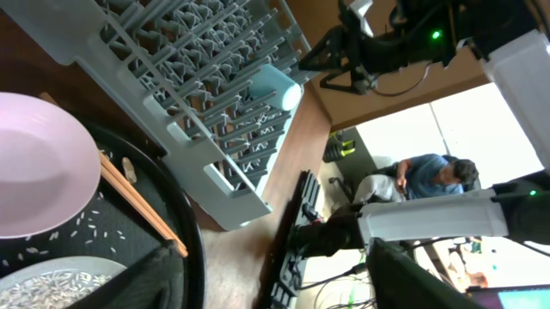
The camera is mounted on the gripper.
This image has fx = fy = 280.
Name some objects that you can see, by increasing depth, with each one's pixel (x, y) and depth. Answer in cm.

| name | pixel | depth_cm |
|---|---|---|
| speckled white plate | [76, 275] | 26.6 |
| pink plate | [50, 164] | 27.4 |
| wooden chopsticks | [109, 172] | 30.7 |
| black round tray | [109, 227] | 30.7 |
| gray dish rack | [182, 69] | 44.2 |
| light blue cup | [288, 95] | 52.5 |

